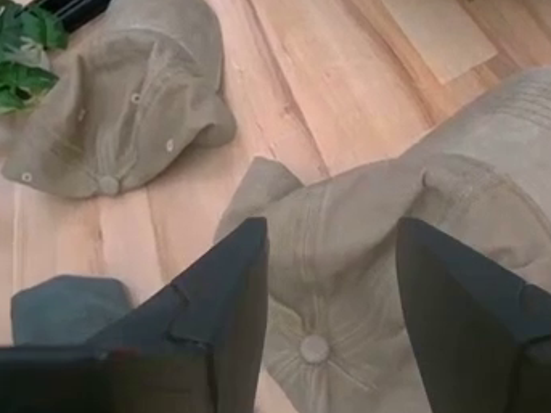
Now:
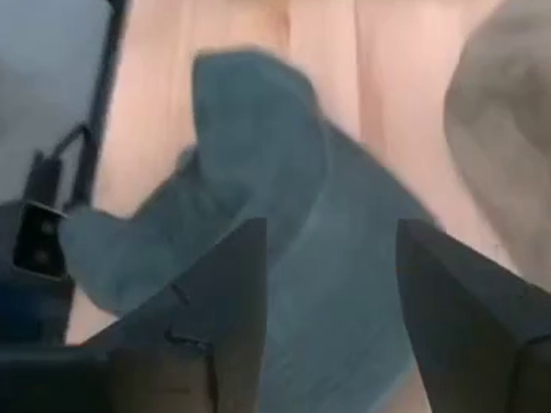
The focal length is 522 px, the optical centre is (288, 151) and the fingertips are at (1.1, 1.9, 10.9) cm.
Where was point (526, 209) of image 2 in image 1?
[288, 360]
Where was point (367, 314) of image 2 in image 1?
out of view
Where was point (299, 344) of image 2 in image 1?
out of view
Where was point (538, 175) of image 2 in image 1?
[293, 328]
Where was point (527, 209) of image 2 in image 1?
[289, 359]
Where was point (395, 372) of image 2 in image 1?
out of view
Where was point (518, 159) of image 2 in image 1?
[276, 321]
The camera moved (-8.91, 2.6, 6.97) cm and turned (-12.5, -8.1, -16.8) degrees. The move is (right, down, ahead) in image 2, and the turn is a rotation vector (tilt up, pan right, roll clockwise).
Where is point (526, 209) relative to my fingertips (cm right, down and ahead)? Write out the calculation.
Same point in image 1: (288, 360)
Lens distortion: small
Corrected for the turn = (288, 360) rotated by (12.5, 8.1, 16.8) degrees = (318, 241)
Shift in x = 318 − 526 = -208 px
Pixels from centre = 318 − 288 = 30 px
Depth = (focal length × move right − pixels from centre × move ahead) / shift = (522 × (-8.91) − 30 × 6.97) / (-208) = (-4651.02 − 209.1) / (-208) = -4860.12 / (-208) = 23.4 cm
Right of the camera = (x − centre x) × depth / focal length = (526 − 288) × 23.4 / 522 = 10.7 cm
Down from the camera = (y − centre y) × depth / focal length = (209 − 151) × 23.4 / 522 = 2.6 cm
From the fingertips = (right, down, depth) − fingertips = (10.7, 2.6, 23.4) − (1.1, 1.9, 10.9) = (9.6, 0.7, 12.5) cm
Between the fingers? no
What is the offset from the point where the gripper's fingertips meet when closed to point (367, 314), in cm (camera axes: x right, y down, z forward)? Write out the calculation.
Same point in image 1: out of view, so can't triangulate
Depth ≈ 22.7 cm
Right of the camera = (x − centre x) × depth / focal length = (367 − 288) × 22.7 / 522 = 3.4 cm
Down from the camera = (y − centre y) × depth / focal length = (314 − 151) × 22.7 / 522 = 7.1 cm
From the fingertips = (right, down, depth) − fingertips = (3.4, 7.1, 22.7) − (1.1, 1.9, 10.9) = (2.3, 5.2, 11.8) cm
Between the fingers? no
